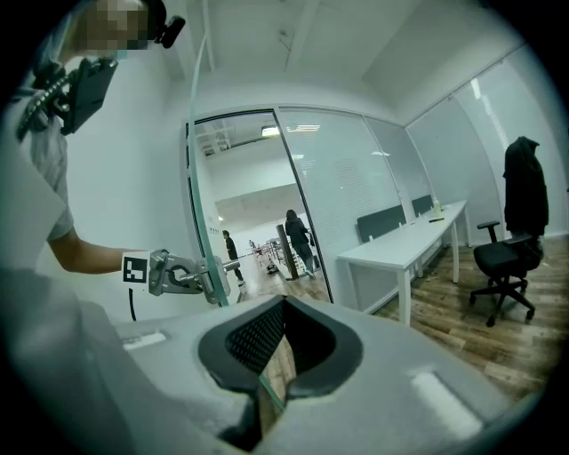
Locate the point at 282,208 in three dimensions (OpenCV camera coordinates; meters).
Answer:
(-0.118, -0.394, 2.923)

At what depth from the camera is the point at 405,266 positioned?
497mm

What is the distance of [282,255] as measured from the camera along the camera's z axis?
3041 millimetres

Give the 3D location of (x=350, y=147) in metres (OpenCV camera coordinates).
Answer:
(0.682, -0.849, 1.254)

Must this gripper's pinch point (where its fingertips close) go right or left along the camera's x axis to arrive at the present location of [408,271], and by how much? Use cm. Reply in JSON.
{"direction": "right", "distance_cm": 61.8}

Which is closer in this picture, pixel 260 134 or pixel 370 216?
pixel 370 216

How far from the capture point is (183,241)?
2.672 feet

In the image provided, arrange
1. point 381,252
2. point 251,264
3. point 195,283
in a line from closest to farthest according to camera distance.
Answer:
1. point 195,283
2. point 381,252
3. point 251,264

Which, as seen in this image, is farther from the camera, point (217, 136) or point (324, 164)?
point (217, 136)

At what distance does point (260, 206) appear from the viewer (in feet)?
9.279

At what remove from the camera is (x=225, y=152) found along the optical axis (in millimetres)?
2533

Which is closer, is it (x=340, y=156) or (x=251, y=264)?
(x=340, y=156)

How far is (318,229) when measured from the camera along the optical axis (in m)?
1.070

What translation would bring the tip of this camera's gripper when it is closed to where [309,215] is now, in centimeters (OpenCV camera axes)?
(18.5, -14.0, 96.0)

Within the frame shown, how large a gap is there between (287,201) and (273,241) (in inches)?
37.49

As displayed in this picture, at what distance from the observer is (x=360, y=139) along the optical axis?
131.1cm

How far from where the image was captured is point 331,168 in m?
1.166

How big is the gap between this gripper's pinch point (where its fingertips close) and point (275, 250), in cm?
295.0

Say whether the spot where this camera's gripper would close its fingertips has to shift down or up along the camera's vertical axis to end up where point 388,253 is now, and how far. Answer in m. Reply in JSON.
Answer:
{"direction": "down", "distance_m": 0.114}

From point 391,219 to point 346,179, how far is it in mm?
653

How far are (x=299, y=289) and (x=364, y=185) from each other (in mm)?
1858

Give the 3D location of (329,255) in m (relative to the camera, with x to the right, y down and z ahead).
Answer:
(0.344, 0.241, 1.067)

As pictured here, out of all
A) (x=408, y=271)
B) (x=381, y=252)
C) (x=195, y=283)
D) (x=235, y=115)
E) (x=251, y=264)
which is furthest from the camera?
(x=251, y=264)

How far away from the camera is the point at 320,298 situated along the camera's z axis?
1686 millimetres

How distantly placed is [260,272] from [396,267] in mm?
2832

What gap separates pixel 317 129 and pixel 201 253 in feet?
5.087

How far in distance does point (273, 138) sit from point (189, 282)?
3327 millimetres
